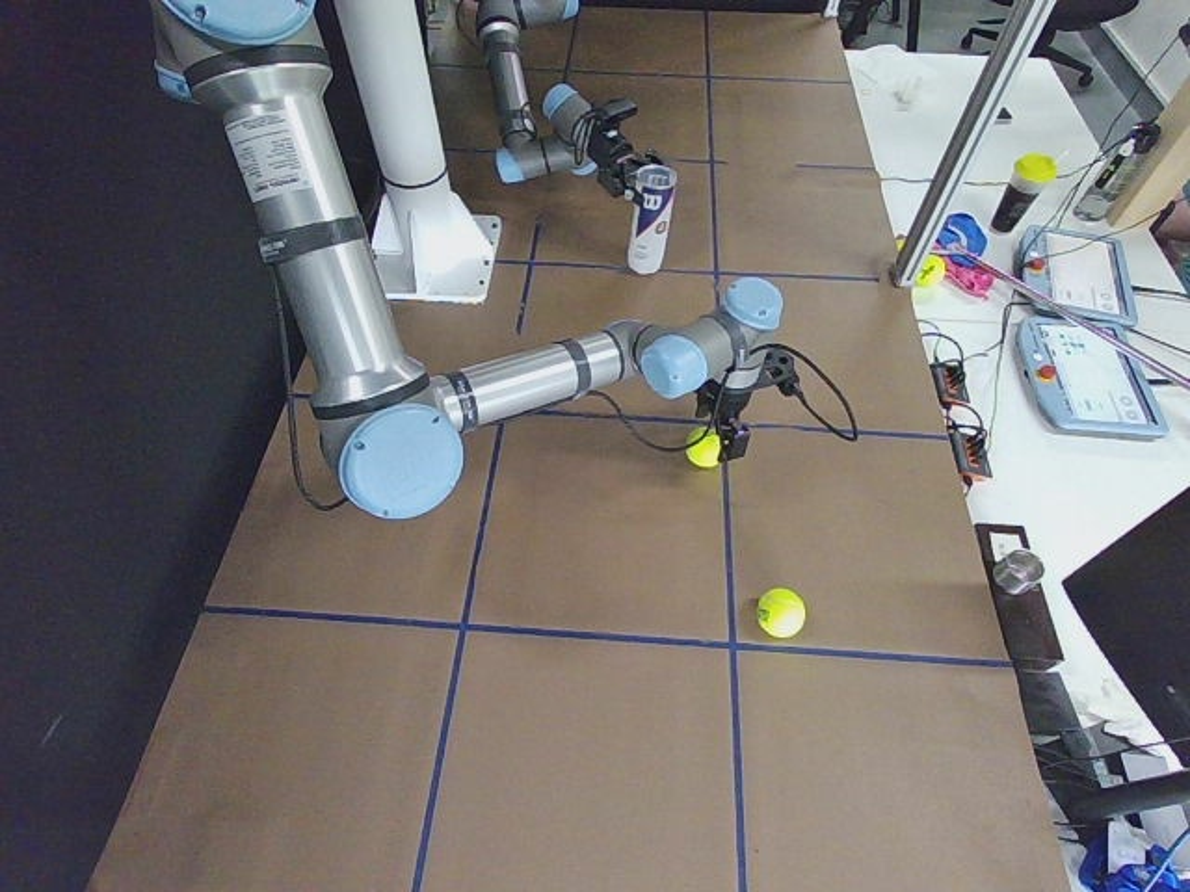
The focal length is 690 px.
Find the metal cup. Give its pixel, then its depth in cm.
(1014, 573), 108.0 cm
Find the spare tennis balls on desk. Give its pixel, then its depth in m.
(934, 270), 1.546 m
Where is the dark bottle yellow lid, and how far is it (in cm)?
(1032, 170), 156.2 cm
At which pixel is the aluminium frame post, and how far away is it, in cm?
(1019, 34), 101.9 cm
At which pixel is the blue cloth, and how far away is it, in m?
(962, 236), 1.678 m
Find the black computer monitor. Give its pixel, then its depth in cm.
(1135, 599), 88.4 cm
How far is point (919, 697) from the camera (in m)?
0.965
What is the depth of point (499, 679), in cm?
98.0
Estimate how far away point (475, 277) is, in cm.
143.8
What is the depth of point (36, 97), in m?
0.738
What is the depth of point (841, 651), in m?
1.004
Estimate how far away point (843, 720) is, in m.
0.950
